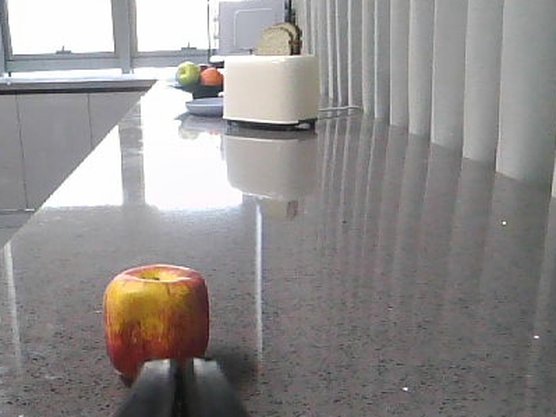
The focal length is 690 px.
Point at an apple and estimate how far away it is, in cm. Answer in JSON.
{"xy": [156, 318], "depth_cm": 41.1}
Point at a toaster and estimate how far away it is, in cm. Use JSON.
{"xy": [269, 89], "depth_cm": 169.9}
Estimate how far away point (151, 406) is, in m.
0.104
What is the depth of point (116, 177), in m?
1.122
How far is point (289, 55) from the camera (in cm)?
171.8
